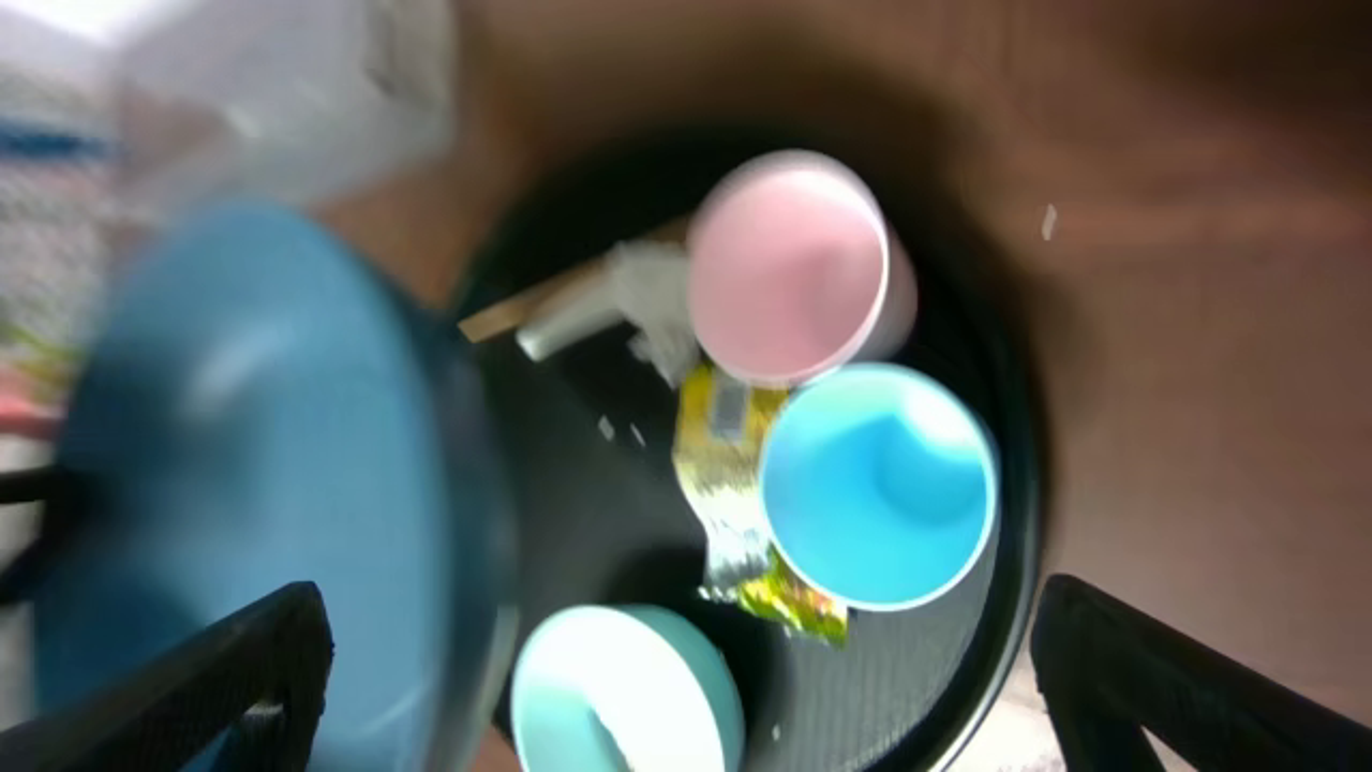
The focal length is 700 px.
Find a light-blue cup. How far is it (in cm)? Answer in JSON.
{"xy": [880, 453], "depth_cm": 29.7}
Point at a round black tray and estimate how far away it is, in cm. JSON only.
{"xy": [873, 706], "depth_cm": 30.1}
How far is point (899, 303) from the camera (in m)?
0.245
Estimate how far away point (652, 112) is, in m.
0.380
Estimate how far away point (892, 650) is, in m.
0.297
